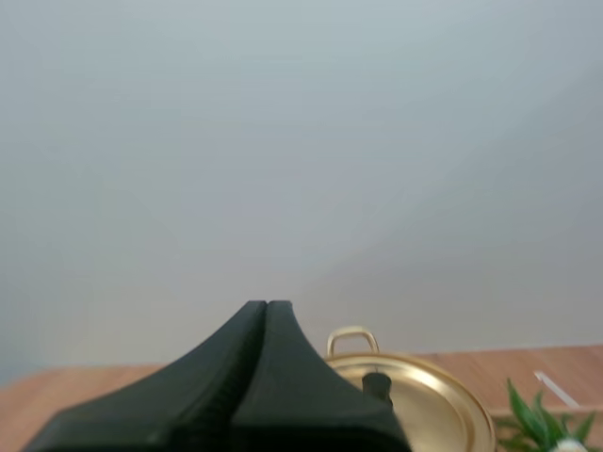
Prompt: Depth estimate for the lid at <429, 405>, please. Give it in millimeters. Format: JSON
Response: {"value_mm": 296}

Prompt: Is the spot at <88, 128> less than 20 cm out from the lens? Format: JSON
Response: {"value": false}

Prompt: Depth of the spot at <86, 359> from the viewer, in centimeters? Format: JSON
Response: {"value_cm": 49.3}

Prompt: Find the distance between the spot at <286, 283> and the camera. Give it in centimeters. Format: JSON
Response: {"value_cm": 47.6}

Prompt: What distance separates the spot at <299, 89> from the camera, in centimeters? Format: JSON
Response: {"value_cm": 41.7}

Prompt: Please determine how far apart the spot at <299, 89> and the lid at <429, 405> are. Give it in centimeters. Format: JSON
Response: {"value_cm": 34.2}

